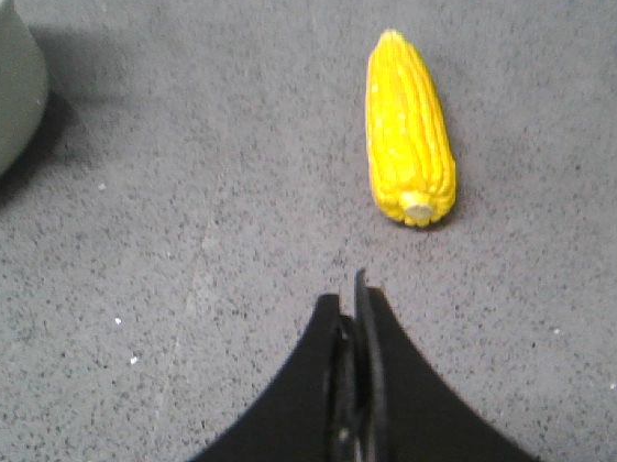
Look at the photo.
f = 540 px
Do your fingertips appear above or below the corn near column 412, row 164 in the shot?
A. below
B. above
A. below
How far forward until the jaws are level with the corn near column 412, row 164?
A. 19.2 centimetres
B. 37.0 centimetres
A. 19.2 centimetres
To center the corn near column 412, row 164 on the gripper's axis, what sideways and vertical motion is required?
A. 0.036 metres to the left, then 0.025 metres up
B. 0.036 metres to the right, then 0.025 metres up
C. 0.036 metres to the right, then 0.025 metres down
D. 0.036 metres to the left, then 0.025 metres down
C. 0.036 metres to the right, then 0.025 metres down
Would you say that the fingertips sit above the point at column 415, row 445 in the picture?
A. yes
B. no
A. yes
